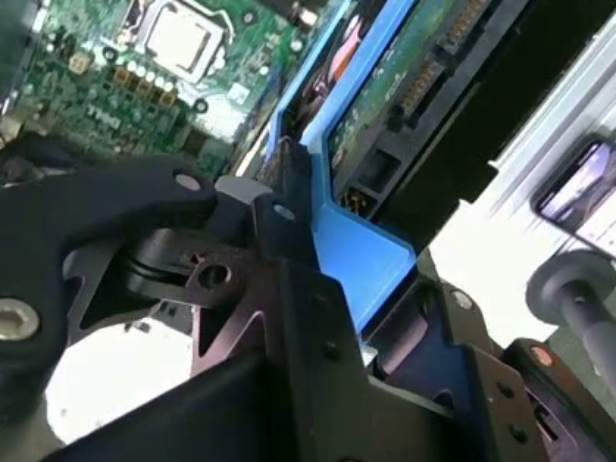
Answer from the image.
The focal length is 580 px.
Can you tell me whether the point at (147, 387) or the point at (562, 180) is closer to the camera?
The point at (562, 180), I think.
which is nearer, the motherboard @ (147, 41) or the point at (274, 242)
The point at (274, 242) is the nearer one.
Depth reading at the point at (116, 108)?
Somewhere near 44.3 cm.
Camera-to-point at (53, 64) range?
Approximately 42.7 cm.
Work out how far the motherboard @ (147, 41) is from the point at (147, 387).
36.1 cm or so.
